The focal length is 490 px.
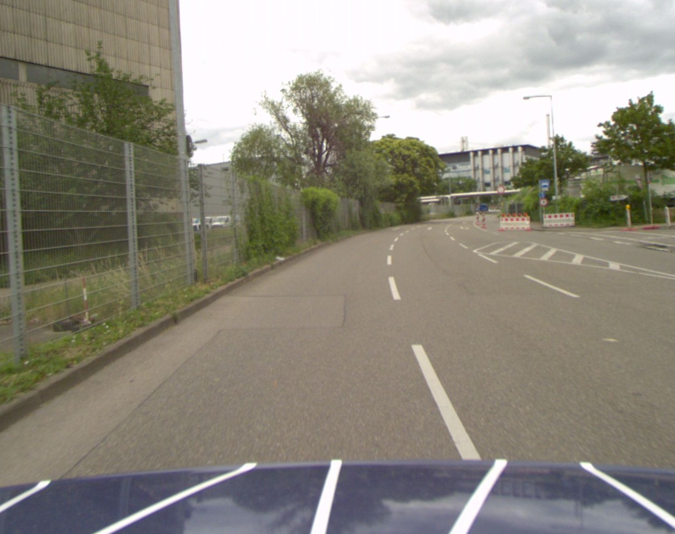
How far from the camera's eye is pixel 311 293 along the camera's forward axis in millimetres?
10388

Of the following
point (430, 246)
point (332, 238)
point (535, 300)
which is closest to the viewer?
point (535, 300)

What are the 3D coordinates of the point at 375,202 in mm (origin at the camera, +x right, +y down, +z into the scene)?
(3431, -5831, 43588)

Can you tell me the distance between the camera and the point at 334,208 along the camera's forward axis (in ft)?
94.9

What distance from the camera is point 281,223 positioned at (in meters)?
17.3

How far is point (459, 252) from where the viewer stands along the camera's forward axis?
18.4 metres

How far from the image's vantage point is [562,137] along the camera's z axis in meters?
44.6

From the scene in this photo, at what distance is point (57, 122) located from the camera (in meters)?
23.6

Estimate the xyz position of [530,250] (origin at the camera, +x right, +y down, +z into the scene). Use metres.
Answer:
(7.11, -0.62, 17.98)

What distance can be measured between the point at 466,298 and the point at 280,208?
405 inches

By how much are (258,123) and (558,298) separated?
114 ft

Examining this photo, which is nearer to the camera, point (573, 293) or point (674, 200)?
point (573, 293)

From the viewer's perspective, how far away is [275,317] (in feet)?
26.6

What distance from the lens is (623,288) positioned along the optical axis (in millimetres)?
9629

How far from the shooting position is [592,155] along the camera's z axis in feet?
141

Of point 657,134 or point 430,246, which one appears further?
point 657,134

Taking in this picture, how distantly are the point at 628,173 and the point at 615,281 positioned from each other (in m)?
31.2

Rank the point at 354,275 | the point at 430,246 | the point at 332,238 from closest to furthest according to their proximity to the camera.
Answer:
the point at 354,275 → the point at 430,246 → the point at 332,238

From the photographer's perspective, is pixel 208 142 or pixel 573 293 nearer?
pixel 573 293

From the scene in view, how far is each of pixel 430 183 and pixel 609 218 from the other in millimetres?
39245

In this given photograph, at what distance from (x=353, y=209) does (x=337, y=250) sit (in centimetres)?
1652

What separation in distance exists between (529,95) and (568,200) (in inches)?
388

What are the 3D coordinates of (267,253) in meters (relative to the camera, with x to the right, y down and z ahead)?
(-2.26, -0.49, 15.75)
